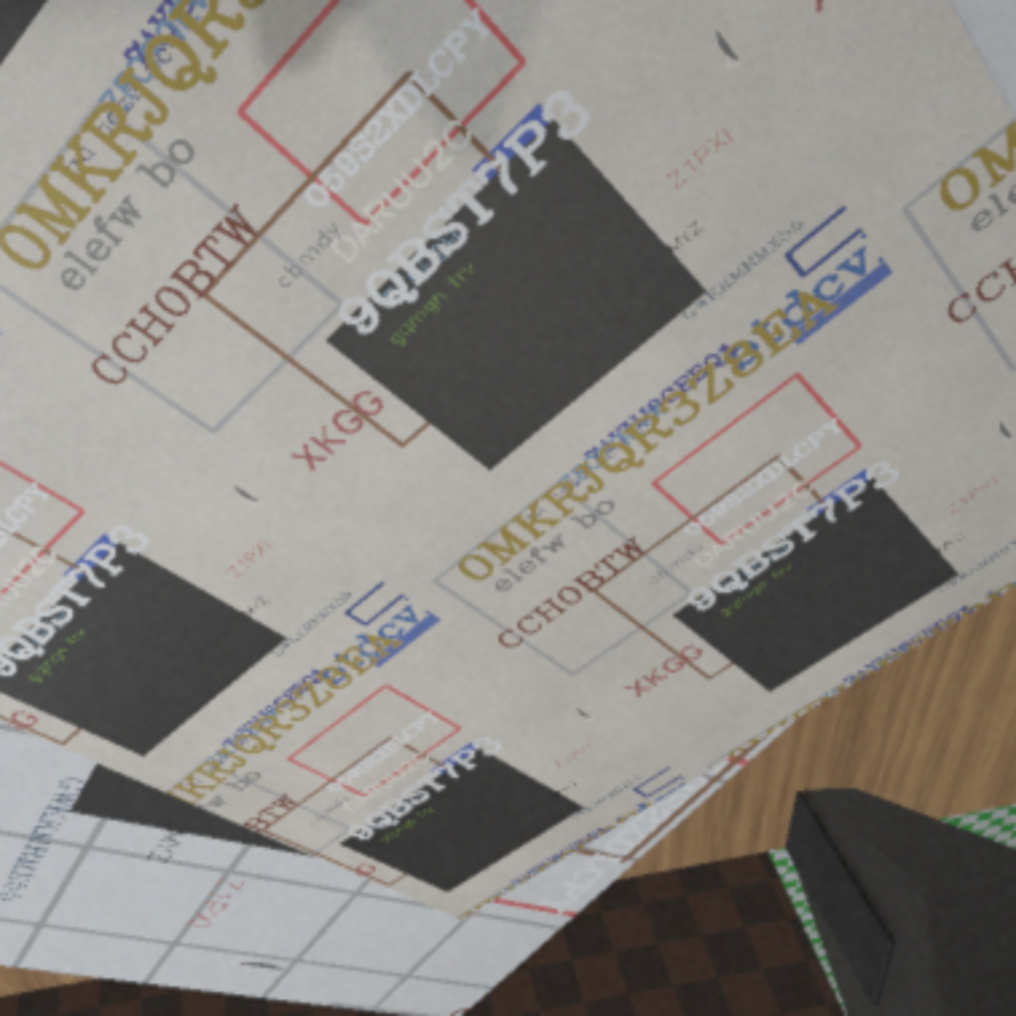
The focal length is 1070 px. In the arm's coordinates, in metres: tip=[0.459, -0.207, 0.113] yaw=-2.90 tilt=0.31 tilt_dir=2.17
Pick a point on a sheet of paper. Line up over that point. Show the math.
Sheet of paper: at (304, 333)
Going straight down, the gripper lands at: (286, 386)
Gap right in the picture ≈ 0.003 m
Gap up in the picture ≈ 0.009 m
Picture right, in the arm's axes = (cos(yaw), sin(yaw)) = (cos(-2.90), sin(-2.90)) = (-0.971, -0.239)
Picture up, in the arm's axes = (-sin(yaw), cos(yaw)) = (0.239, -0.971)
Move = gap right · picture right + gap up · picture up = 0.003 · (-0.971, -0.239) + 0.009 · (0.239, -0.971) = (-0.001, -0.009) m
Target = tip + move = (0.459, -0.207) + (-0.001, -0.009) = (0.458, -0.216) m
Length of the move = √((-0.001)² + (-0.009)²) = 0.009 m
Already lined up (within 0.02 m)? 0.009 < 0.02, so yes
